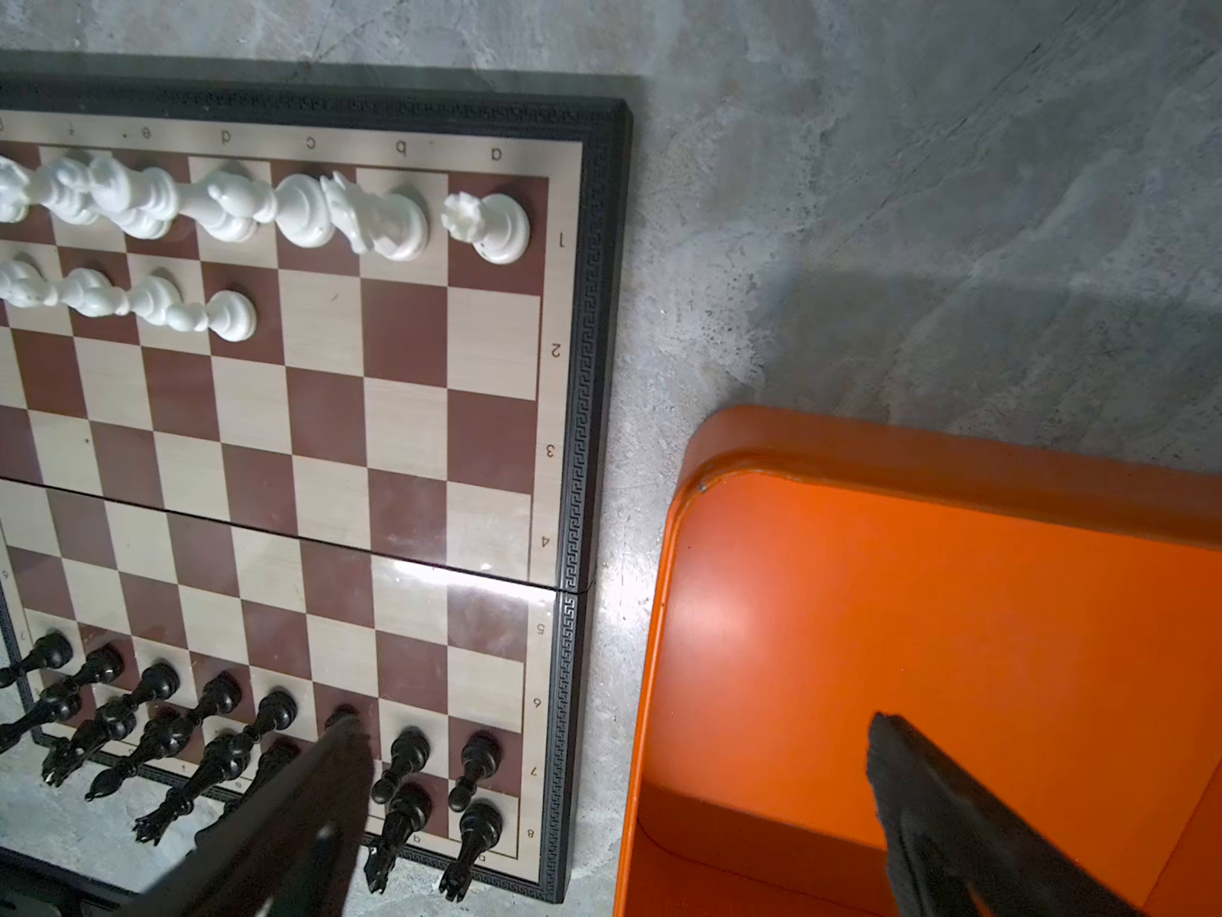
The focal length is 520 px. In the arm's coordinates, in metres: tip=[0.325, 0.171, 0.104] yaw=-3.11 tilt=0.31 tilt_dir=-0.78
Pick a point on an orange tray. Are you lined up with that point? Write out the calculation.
Orange tray: pixel (1077, 609)
Going straight down, the gripper lands at: (644, 619)
Offset right in the image ≈ 0.130 m
Offset up in the image ≈ -0.013 m
Image right, in the arm's axes = (cos(yaw), sin(yaw)) = (cos(-3.11), sin(-3.11)) = (-1.000, -0.032)
Image up, in the arm's axes = (-sin(yaw), cos(yaw)) = (0.032, -1.000)
Move = offset right × image right + offset up × image up = 0.130 × (-1.000, -0.032) + (-0.013) × (0.032, -1.000) = (-0.130, 0.009) m
Target = tip + move = (0.325, 0.171) + (-0.130, 0.009) = (0.195, 0.180) m
Length of the move = √((-0.130)² + 0.009²) = 0.130 m
Lined up (within 0.02 m)? 0.130 ≥ 0.02, so no
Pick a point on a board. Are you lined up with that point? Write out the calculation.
Board: pixel (302, 507)
Going straight down, the gripper lands at: (644, 619)
Offset right in the image ≈ -0.138 m
Offset up in the image ≈ 0.004 m
Image right, in the arm's axes = (cos(yaw), sin(yaw)) = (cos(-3.11), sin(-3.11)) = (-1.000, -0.032)
Image up, in the arm's axes = (-sin(yaw), cos(yaw)) = (0.032, -1.000)
Move = offset right × image right + offset up × image up = -0.138 × (-1.000, -0.032) + 0.004 × (0.032, -1.000) = (0.138, 0.000) m
Target = tip + move = (0.325, 0.171) + (0.138, 0.000) = (0.463, 0.171) m
Length of the move = √(0.138² + 0.000²) = 0.138 m
Lined up (within 0.02 m)? 0.138 ≥ 0.02, so no
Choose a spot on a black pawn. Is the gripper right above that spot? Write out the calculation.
Black pawn: pixel (409, 746)
Going straight down, the gripper lands at: (644, 619)
Offset right in the image ≈ -0.102 m
Offset up in the image ≈ -0.088 m
Image right, in the arm's axes = (cos(yaw), sin(yaw)) = (cos(-3.11), sin(-3.11)) = (-1.000, -0.032)
Image up, in the arm's axes = (-sin(yaw), cos(yaw)) = (0.032, -1.000)
Move = offset right × image right + offset up × image up = -0.102 × (-1.000, -0.032) + (-0.088) × (0.032, -1.000) = (0.099, 0.091) m
Target = tip + move = (0.325, 0.171) + (0.099, 0.091) = (0.424, 0.262) m
Length of the move = √(0.099² + 0.091²) = 0.134 m
Lined up (within 0.02 m)? 0.134 ≥ 0.02, so no
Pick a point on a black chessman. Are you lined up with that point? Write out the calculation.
Black chessman: pixel (69, 750)
Going straight down, the gripper lands at: (644, 619)
Offset right in the image ≈ -0.259 m
Offset up in the image ≈ -0.103 m
Image right, in the arm's axes = (cos(yaw), sin(yaw)) = (cos(-3.11), sin(-3.11)) = (-1.000, -0.032)
Image up, in the arm's axes = (-sin(yaw), cos(yaw)) = (0.032, -1.000)
Move = offset right × image right + offset up × image up = -0.259 × (-1.000, -0.032) + (-0.103) × (0.032, -1.000) = (0.256, 0.111) m
Target = tip + move = (0.325, 0.171) + (0.256, 0.111) = (0.581, 0.282) m
Length of the move = √(0.256² + 0.111²) = 0.279 m
Lined up (within 0.02 m)? 0.279 ≥ 0.02, so no
